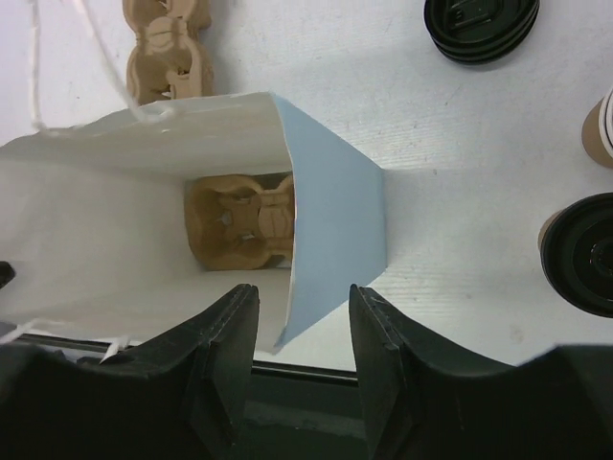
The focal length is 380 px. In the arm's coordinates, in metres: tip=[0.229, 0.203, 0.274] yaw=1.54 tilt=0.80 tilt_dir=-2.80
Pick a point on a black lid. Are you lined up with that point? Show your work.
Black lid: pixel (475, 31)
Where the gripper would land, going straight down: (391, 213)
Error right in the image ≈ 0.072 m
Error up in the image ≈ 0.166 m
Image right, in the arm's axes = (cos(yaw), sin(yaw)) = (cos(1.54), sin(1.54)) = (0.031, 1.000)
Image up, in the arm's axes = (-sin(yaw), cos(yaw)) = (-1.000, 0.031)
Move = error right × image right + error up × image up = 0.072 × (0.031, 1.000) + 0.166 × (-1.000, 0.031) = (-0.164, 0.077) m
Target = tip + move = (0.229, 0.203) + (-0.164, 0.077) = (0.065, 0.280) m
Length of the move = √((-0.164)² + 0.077²) = 0.181 m
Lined up (within 0.02 m)? 0.181 ≥ 0.02, so no
